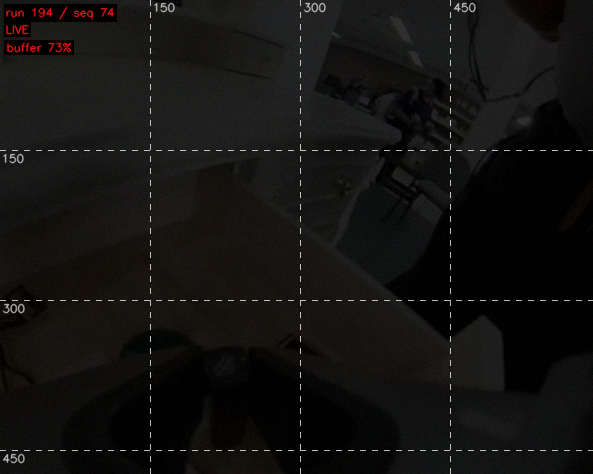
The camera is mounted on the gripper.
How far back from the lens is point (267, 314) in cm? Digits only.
21.0
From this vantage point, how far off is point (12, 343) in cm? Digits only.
8.1
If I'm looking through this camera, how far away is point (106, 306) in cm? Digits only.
14.2
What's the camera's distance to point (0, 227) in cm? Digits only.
5.2
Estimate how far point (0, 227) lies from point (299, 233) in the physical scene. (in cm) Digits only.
18.8
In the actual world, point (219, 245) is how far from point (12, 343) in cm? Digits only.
20.0
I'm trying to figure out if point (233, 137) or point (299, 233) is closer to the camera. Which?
point (233, 137)
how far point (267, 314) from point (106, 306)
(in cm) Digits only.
13.5
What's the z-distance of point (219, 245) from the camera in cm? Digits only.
23.8
